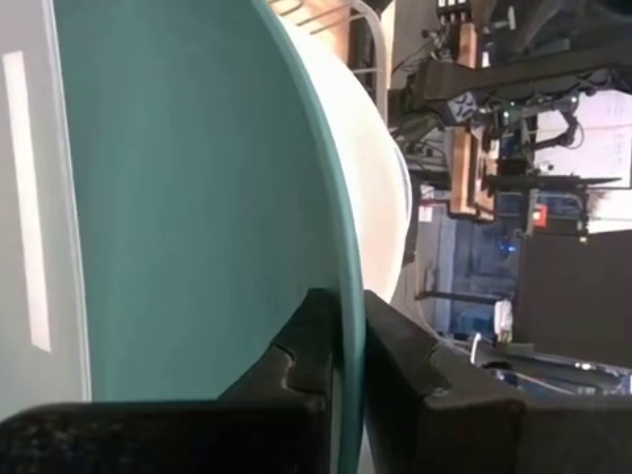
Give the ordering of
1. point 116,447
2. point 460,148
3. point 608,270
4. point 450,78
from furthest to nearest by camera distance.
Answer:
point 608,270 > point 460,148 > point 450,78 > point 116,447

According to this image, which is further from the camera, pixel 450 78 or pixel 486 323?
pixel 486 323

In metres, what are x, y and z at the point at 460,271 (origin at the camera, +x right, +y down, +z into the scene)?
(1.273, 0.307, 3.795)

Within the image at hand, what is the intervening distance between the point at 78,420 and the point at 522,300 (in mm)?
4000

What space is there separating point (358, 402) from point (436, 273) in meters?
3.925

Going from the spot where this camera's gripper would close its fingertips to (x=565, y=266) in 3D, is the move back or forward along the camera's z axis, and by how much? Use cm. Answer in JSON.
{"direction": "forward", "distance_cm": 341.2}

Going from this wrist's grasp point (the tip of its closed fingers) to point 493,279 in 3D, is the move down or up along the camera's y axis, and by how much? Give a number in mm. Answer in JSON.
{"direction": "down", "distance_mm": 352}

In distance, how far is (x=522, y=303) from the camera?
3594mm

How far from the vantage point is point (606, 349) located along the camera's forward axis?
337.8cm

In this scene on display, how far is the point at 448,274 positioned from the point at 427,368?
3945 mm

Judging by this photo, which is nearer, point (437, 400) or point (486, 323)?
point (437, 400)

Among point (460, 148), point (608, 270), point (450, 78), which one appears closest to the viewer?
point (450, 78)

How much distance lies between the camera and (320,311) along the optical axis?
9.0 centimetres

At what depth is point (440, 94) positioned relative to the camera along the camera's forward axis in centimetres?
57.6

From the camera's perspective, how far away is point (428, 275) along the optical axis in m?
3.863

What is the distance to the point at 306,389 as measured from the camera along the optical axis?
0.198 feet

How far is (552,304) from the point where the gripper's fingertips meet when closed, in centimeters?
395.9

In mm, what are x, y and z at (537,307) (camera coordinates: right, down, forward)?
(1839, 583, 3552)

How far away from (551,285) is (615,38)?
3536 millimetres

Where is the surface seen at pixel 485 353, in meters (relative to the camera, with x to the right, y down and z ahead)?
(1.365, 0.939, 3.460)

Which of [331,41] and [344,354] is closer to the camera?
[344,354]

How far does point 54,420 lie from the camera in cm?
3.4

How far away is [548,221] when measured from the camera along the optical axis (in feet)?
10.997

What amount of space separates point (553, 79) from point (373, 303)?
0.528 meters

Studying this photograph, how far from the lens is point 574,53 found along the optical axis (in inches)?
19.08

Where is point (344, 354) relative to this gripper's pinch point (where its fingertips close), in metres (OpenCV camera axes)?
(-0.004, 0.006, -0.023)

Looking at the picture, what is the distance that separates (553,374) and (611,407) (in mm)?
3833
